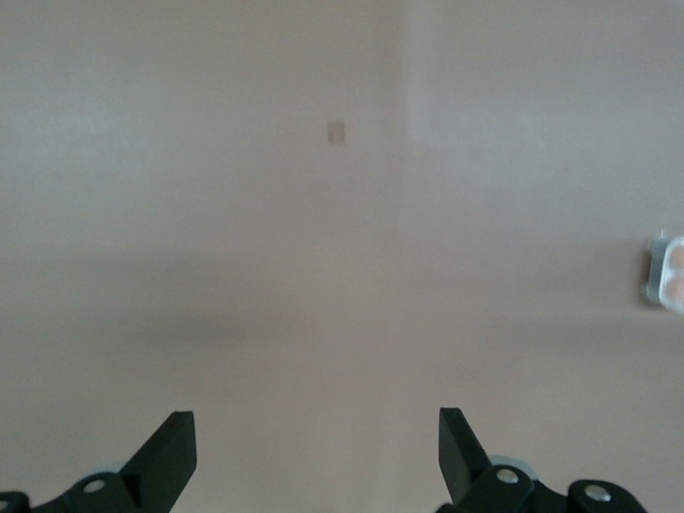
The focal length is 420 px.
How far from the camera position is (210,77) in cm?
55.4

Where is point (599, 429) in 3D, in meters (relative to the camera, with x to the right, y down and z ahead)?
(0.410, 0.271, 0.663)

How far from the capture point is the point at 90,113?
560mm

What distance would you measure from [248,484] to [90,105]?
61.6 cm

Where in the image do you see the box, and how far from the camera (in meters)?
(668, 276), 0.599 meters

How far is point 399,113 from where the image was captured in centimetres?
56.7

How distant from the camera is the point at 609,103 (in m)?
0.569

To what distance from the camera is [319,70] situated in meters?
0.555

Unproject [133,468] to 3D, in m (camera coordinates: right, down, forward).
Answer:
(-0.060, 0.059, 0.117)

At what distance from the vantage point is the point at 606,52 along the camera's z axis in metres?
0.556

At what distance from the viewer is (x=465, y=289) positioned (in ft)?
2.020

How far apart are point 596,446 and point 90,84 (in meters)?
0.933

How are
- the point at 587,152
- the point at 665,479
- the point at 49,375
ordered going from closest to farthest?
the point at 587,152 < the point at 49,375 < the point at 665,479

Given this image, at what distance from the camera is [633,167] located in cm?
58.6

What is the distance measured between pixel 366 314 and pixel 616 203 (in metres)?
0.398

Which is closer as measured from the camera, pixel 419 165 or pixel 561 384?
pixel 419 165

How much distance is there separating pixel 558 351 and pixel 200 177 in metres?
0.594

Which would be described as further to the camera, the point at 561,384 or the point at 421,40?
the point at 561,384
